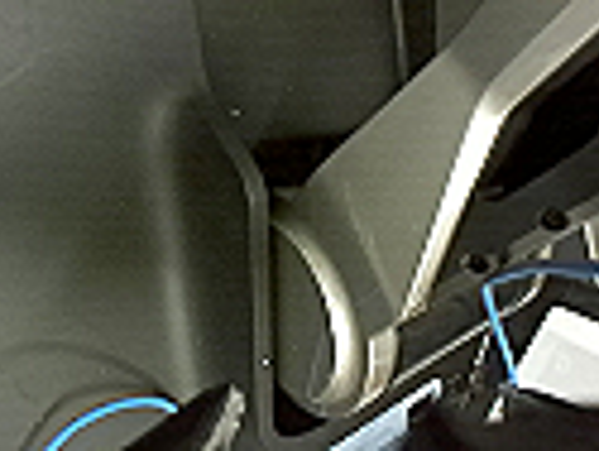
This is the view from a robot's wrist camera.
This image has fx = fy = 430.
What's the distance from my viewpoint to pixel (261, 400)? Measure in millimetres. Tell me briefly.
Around 236 mm.

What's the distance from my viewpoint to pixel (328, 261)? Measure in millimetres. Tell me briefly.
Around 196 mm.

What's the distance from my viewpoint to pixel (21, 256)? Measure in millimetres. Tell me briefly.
Around 180 mm.

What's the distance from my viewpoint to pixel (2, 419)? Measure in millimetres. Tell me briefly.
Around 184 mm.

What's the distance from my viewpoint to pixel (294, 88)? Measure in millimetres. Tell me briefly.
Around 283 mm.

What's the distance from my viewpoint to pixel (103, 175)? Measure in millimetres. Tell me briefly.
Around 193 mm.

